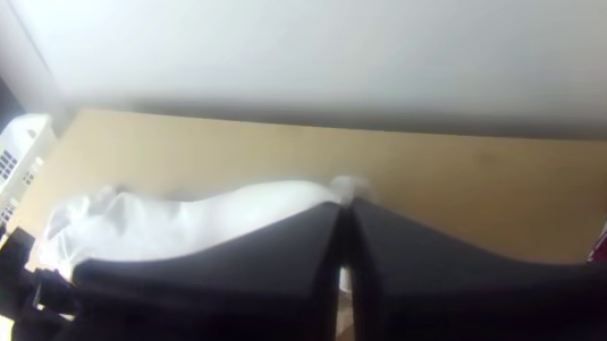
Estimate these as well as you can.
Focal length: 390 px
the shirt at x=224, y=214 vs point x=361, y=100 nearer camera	shirt at x=224, y=214
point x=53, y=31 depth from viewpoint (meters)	0.884
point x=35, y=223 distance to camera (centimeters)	66.1
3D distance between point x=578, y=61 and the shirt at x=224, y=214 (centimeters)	57.3
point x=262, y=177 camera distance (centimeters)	59.3
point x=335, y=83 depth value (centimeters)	68.5
